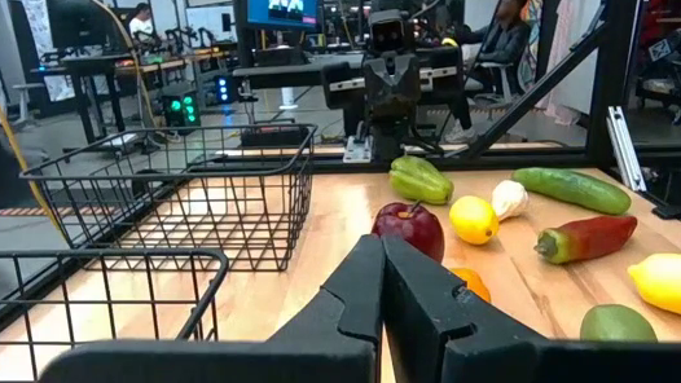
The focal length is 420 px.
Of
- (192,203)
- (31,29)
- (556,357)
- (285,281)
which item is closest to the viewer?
(556,357)

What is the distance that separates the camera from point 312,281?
43.6 cm

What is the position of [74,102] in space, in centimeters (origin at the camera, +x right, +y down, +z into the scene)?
(-325.2, -108.5, 510.1)

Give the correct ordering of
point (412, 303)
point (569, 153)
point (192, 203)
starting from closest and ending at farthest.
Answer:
point (412, 303) → point (192, 203) → point (569, 153)

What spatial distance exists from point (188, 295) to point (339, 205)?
0.27m

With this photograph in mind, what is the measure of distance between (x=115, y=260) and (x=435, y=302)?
52.0 cm

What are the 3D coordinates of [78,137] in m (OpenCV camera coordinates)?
(-2.971, -0.609, 4.735)

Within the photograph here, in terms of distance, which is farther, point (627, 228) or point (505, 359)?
point (627, 228)

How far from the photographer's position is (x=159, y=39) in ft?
16.65

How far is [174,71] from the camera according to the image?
17.409 ft

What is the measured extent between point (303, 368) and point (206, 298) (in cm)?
18.5

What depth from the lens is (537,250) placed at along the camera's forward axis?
0.45 m

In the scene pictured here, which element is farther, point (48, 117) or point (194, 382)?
point (48, 117)

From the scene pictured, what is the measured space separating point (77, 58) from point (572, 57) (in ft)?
16.01

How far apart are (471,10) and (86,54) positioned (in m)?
4.28

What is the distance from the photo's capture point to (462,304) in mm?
68

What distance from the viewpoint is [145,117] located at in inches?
194.63

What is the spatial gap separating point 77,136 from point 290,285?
17.402 ft

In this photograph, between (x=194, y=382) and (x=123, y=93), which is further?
(x=123, y=93)

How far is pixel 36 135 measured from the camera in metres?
4.84

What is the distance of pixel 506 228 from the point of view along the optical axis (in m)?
0.52

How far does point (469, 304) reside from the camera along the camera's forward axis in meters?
0.07

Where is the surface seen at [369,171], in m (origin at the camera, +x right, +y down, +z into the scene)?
(0.053, -0.037, 0.762)
